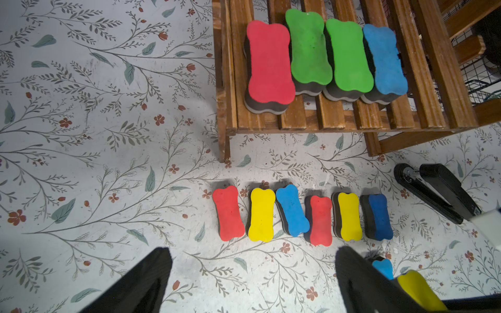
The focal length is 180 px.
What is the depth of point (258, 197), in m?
0.266
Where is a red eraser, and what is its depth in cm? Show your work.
Pixel: (225, 197)
Edge pixels: (217, 215), (239, 211)
Span in the image = sqrt((239 - 217)^2 + (215 - 211)^2) = 22 px
True span ≈ 3.1 cm
Distance = focal length * true span / span in the image = 180 * 3.1 / 22 = 25.4 cm
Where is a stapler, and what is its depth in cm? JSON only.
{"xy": [442, 185], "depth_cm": 29.1}
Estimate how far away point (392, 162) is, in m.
0.348
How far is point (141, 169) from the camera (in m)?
0.262
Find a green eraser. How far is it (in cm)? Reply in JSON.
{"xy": [310, 66], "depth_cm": 14.8}
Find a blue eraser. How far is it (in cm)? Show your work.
Pixel: (294, 222)
Edge pixels: (280, 214), (301, 207)
Span in the image = sqrt((301 - 280)^2 + (214 - 207)^2) = 22 px
True span ≈ 3.5 cm
Distance = focal length * true span / span in the image = 180 * 3.5 / 22 = 28.6 cm
